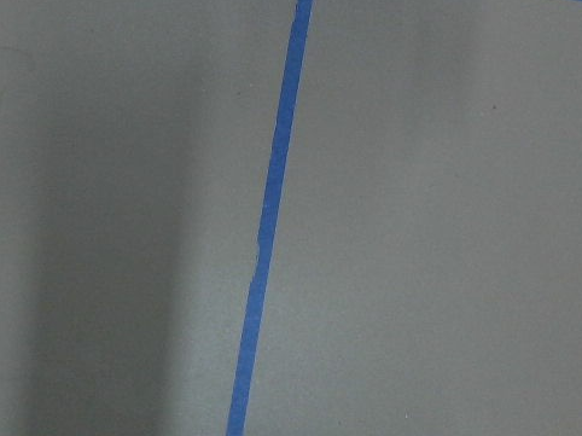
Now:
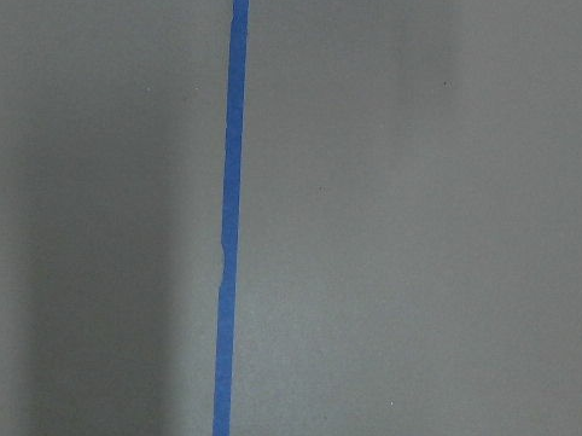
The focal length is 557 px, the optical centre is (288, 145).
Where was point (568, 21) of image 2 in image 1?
out of view
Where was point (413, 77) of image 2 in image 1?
[463, 98]
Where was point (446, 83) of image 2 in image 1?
[494, 107]
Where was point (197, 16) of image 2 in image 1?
[259, 13]
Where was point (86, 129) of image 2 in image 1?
[137, 113]
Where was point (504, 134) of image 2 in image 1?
[544, 163]
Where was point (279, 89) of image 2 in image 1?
[331, 95]
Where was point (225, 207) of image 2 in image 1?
[265, 204]
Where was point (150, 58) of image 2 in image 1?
[208, 50]
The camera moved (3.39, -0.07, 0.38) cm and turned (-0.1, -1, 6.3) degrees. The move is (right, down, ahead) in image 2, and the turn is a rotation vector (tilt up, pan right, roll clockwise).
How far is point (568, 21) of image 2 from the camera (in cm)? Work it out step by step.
In image 1: out of view, so can't triangulate
Estimated depth ≈ 34.2 cm
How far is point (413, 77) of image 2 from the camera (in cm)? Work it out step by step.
In image 1: (463, 98)
Lens distortion: small
Corrected for the turn = (463, 98) rotated by (0.1, 1, -6.3) degrees = (467, 77)
Disparity in x = 467 − 413 = 54 px
Pixels from centre = 467 − 288 = 179 px
Depth = (focal length × move right − pixels from centre × move ahead) / disparity = (557 × 3.39 − 179 × 0.38) / 54 = (1888.23 − 68.02) / 54 = 1820.21 / 54 = 33.7 cm
